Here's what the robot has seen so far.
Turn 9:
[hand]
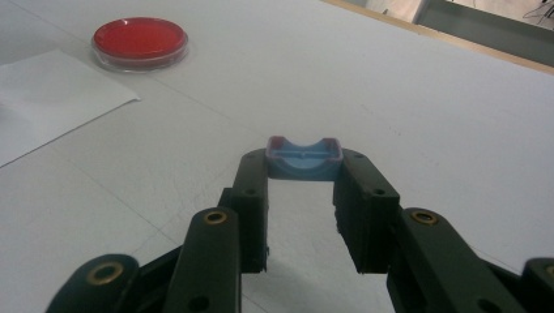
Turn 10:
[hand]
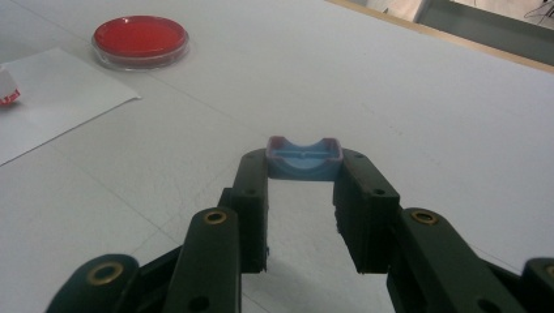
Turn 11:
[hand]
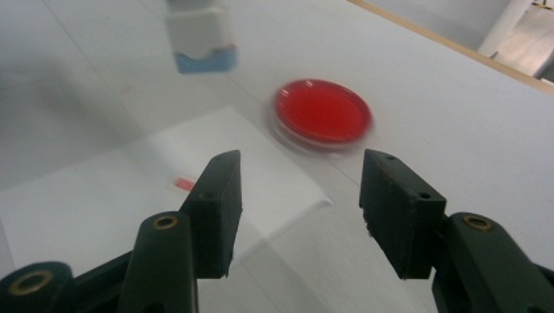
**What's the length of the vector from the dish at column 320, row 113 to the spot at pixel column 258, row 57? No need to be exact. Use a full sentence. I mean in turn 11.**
The segment joining the dish at column 320, row 113 and the spot at pixel column 258, row 57 has a length of 11 centimeters.

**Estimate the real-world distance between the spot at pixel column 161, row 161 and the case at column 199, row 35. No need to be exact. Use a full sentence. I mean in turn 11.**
A string stretched from the spot at pixel column 161, row 161 to the case at column 199, row 35 would measure 9 centimeters.

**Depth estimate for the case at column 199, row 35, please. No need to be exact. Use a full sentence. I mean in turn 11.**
From the look of it, the case at column 199, row 35 is 11 centimeters from the camera.

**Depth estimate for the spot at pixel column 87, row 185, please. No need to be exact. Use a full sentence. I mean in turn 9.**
From where the picture was taken, the spot at pixel column 87, row 185 is about 16 centimeters away.

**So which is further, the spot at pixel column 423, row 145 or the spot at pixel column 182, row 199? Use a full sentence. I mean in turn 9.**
Depth comparison of the spot at pixel column 423, row 145 and the spot at pixel column 182, row 199: the farther is the spot at pixel column 423, row 145.

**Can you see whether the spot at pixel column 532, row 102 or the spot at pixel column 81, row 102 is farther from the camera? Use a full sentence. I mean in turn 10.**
Of the spot at pixel column 532, row 102 and the spot at pixel column 81, row 102, the more distant from the viewpoint is the spot at pixel column 532, row 102.

